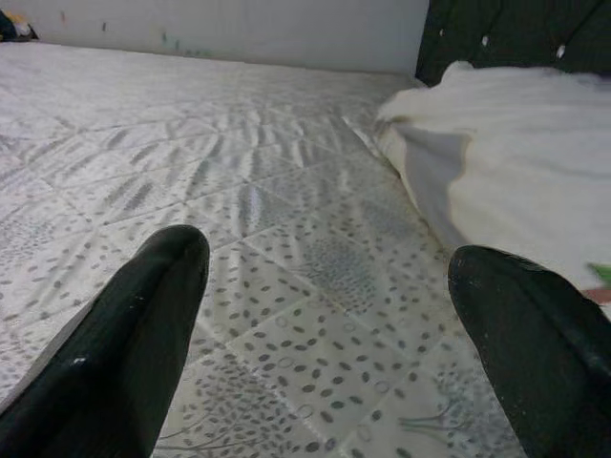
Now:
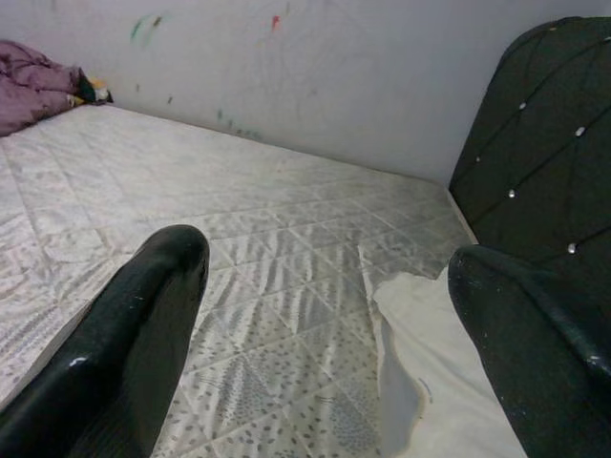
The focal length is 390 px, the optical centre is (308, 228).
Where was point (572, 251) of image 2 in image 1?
[561, 53]
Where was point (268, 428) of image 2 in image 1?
[302, 227]
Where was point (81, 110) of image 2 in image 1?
[3, 46]
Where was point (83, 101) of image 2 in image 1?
[3, 37]
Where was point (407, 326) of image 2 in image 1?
[424, 111]
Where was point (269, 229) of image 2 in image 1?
[247, 109]
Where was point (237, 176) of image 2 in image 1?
[198, 80]
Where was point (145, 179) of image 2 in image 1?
[97, 85]
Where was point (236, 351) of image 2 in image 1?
[244, 182]
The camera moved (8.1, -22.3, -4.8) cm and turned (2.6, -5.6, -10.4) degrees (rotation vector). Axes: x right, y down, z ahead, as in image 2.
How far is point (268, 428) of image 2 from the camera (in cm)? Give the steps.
In image 1: (302, 227)
Lens distortion: small
With the camera's turn undone = (302, 227) rotated by (-2.6, 5.6, 10.4) degrees = (339, 247)
Disparity in y = 247 − 428 = -181 px
Pixels from centre = 247 − 228 = 19 px
Depth = (focal length × move down − pixels from centre × move ahead) / disparity = (390 × (-22.3) − 19 × (-4.8)) / (-181) = (-8697 − (-91.2)) / (-181) = -8605.8 / (-181) = 47.5 cm
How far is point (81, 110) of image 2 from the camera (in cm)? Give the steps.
In image 1: (3, 46)
Lens distortion: small
With the camera's turn undone = (3, 46) rotated by (-2.6, 5.6, 10.4) degrees = (98, 33)
Disparity in y = 33 − 110 = -77 px
Pixels from centre = 33 − 228 = -195 px
Depth = (focal length × move down − pixels from centre × move ahead) / disparity = (390 × (-22.3) − (-195) × (-4.8)) / (-77) = (-8697 − 936) / (-77) = -9633 / (-77) = 125.1 cm
